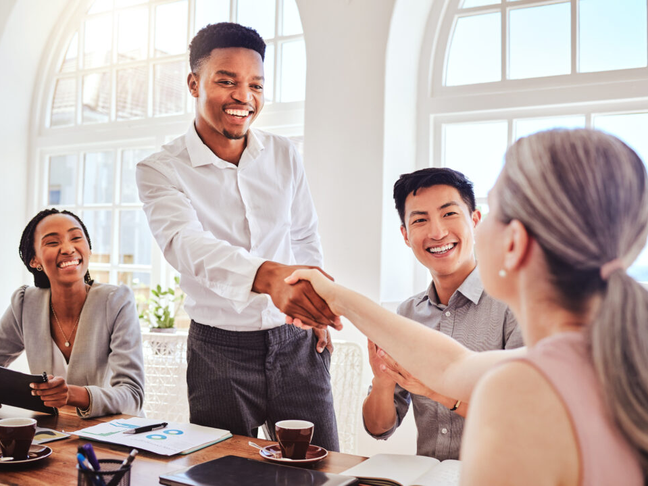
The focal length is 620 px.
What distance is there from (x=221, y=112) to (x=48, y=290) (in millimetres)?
1026

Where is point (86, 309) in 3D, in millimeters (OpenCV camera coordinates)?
(-845, 235, 2214)

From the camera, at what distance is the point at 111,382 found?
2.05 m

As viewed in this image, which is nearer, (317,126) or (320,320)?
(320,320)

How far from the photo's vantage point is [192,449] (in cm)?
143

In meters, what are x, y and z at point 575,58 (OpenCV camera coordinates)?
(1.15, -0.85, 2.84)

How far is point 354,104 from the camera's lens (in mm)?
3025

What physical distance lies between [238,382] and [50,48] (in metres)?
3.76

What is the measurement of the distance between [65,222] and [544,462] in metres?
2.18

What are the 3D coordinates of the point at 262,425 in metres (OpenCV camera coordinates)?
(-0.19, 0.56, 1.91)

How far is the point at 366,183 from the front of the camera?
298 centimetres

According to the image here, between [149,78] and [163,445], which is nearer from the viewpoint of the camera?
[163,445]

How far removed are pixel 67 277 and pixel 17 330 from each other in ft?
1.02

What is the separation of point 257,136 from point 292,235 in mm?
355

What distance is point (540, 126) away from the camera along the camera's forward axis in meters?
3.01

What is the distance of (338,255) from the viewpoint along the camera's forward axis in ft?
10.00

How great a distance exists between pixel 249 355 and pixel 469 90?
1931 mm

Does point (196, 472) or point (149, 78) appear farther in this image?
point (149, 78)

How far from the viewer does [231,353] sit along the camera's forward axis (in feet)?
5.92

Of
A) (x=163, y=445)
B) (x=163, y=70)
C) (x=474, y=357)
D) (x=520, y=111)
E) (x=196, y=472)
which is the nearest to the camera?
(x=474, y=357)

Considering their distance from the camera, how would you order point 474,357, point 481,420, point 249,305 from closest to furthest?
1. point 481,420
2. point 474,357
3. point 249,305

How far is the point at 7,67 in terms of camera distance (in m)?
4.34

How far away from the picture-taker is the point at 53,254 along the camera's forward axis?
7.63 feet
